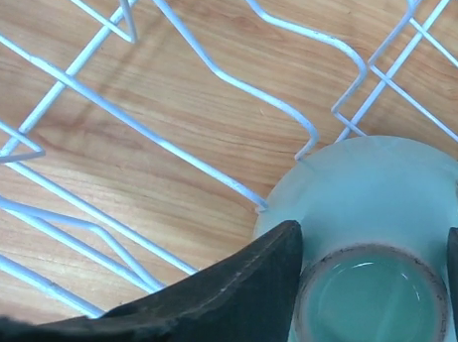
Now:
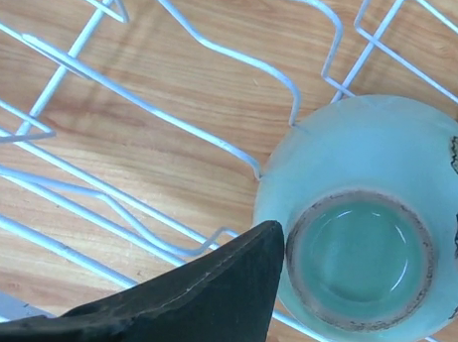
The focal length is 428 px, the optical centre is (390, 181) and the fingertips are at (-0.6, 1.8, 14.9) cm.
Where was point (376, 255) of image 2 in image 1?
[388, 311]
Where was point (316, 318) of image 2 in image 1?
out of view
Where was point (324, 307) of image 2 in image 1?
out of view
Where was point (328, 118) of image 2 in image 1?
[336, 157]
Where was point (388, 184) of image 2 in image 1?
[400, 236]
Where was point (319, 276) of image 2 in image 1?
[328, 332]
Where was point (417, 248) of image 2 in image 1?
[431, 302]
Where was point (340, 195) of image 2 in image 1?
[351, 249]
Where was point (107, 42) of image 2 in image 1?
[109, 59]
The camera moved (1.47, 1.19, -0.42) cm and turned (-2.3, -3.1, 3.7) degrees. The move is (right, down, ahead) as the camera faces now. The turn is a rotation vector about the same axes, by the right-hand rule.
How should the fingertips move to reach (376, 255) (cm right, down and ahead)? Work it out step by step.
In image 1: (388, 311)
Lens distortion: small
With the camera's turn undone = (388, 311) rotated by (2.3, 3.1, -3.7) degrees = (419, 292)
Shift in x = 419 - 376 = 43 px
Pixels from centre = 419 - 390 = 29 px
Depth = (focal length × move right - pixels from centre × move ahead) / shift = (428 × 1.47 - 29 × (-0.42)) / 43 = (629.16 - (-12.18)) / 43 = 641.34 / 43 = 14.9 cm
Right of the camera = (x - centre x) × depth / focal length = (376 - 390) × 14.9 / 428 = -0.5 cm
Down from the camera = (y - centre y) × depth / focal length = (255 - 181) × 14.9 / 428 = 2.6 cm
Offset = (right, down, depth) - fingertips = (-0.5, 2.6, 14.9) - (-0.6, 1.8, 14.9) = (0.1, 0.8, 0.0) cm
Between the fingers? yes
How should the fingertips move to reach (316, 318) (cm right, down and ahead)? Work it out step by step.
In image 1: out of view, so can't triangulate
Estimated depth ≈ 15.7 cm
Right of the camera = (x - centre x) × depth / focal length = (316 - 390) × 15.7 / 428 = -2.7 cm
Down from the camera = (y - centre y) × depth / focal length = (318 - 181) × 15.7 / 428 = 5.0 cm
Offset = (right, down, depth) - fingertips = (-2.7, 5.0, 15.7) - (-0.6, 1.8, 14.9) = (-2.1, 3.2, 0.8) cm
Between the fingers? no
